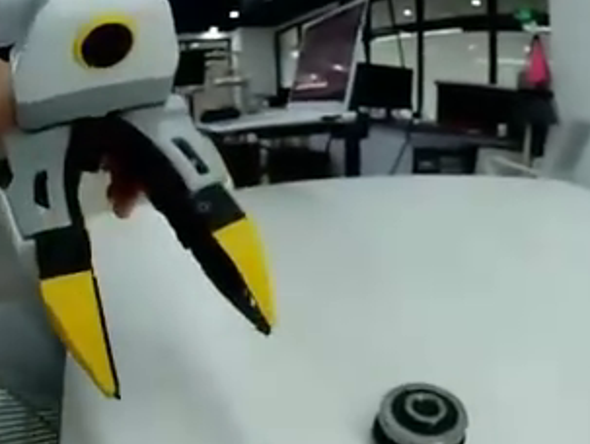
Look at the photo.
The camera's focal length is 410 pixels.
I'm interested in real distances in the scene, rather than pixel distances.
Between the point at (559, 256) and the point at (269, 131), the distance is 53.3 cm.
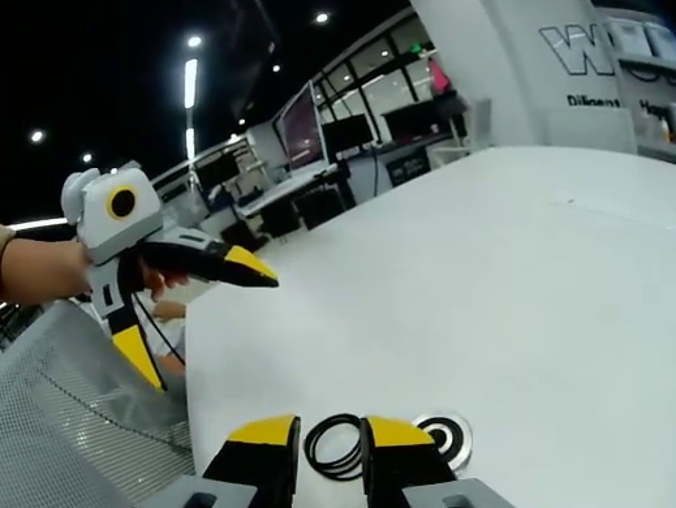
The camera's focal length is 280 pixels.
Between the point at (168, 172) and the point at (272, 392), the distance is 509.2 cm.
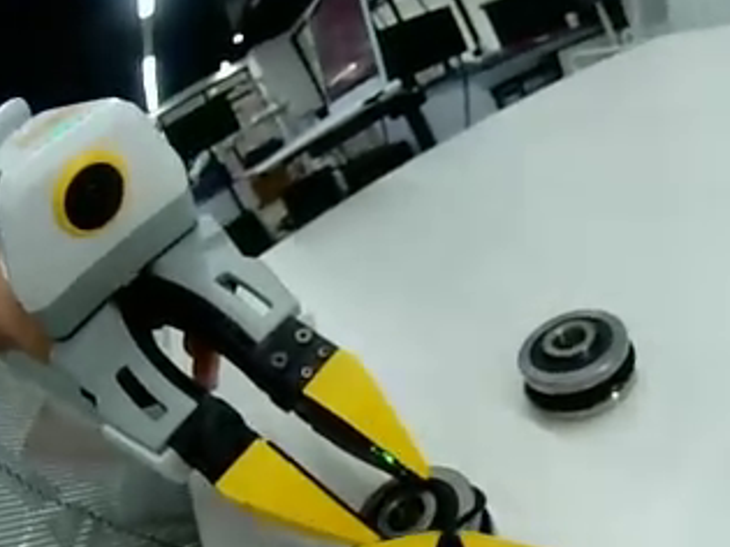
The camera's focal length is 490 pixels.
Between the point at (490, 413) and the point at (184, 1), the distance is 421.9 cm.
